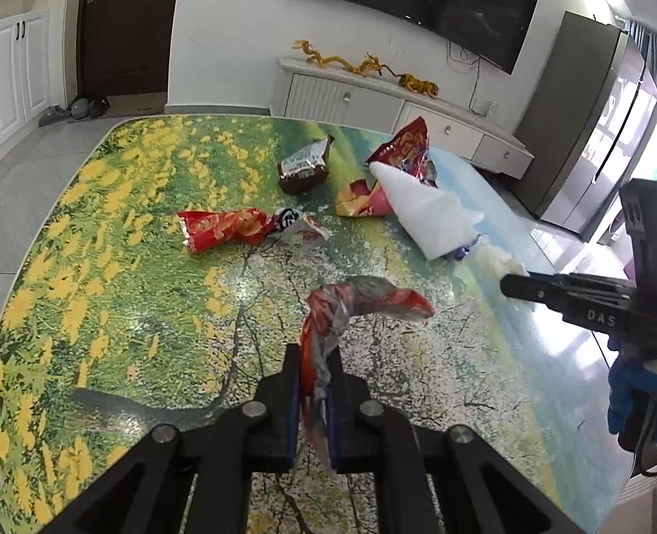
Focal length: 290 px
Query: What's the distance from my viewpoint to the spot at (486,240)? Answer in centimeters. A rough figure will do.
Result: 30 centimeters
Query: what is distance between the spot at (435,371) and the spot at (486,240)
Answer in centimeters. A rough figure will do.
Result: 20 centimeters
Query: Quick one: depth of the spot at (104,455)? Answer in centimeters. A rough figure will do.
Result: 9 centimeters
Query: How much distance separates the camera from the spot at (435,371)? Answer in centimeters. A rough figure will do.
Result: 17 centimeters
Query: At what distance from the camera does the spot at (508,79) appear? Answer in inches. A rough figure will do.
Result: 58 inches
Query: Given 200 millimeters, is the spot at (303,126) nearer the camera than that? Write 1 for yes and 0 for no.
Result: 0
